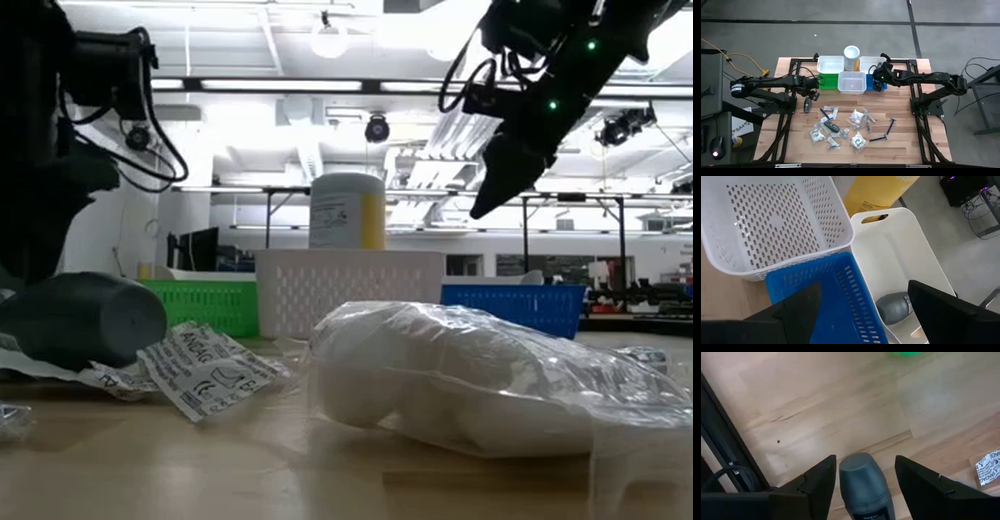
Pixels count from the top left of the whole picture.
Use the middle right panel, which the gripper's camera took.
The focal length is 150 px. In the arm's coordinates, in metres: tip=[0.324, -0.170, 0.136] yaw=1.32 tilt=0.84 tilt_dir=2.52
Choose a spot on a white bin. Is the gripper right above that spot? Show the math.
White bin: at (888, 246)
Going straight down, the gripper lands at: (824, 306)
Offset right in the image ≈ 0.126 m
Offset up in the image ≈ 0.129 m
Image right, in the arm's axes = (cos(yaw), sin(yaw)) = (cos(1.32), sin(1.32)) = (0.248, 0.969)
Image up, in the arm's axes = (-sin(yaw), cos(yaw)) = (-0.969, 0.248)
Move = offset right × image right + offset up × image up = 0.126 × (0.248, 0.969) + 0.129 × (-0.969, 0.248) = (-0.094, 0.154) m
New position = tip + move = (0.324, -0.170) + (-0.094, 0.154) = (0.230, -0.016) m
Distance to move = √((-0.094)² + 0.154²) = 0.180 m
Lined up (within 0.02 m)? 0.180 ≥ 0.02, so no
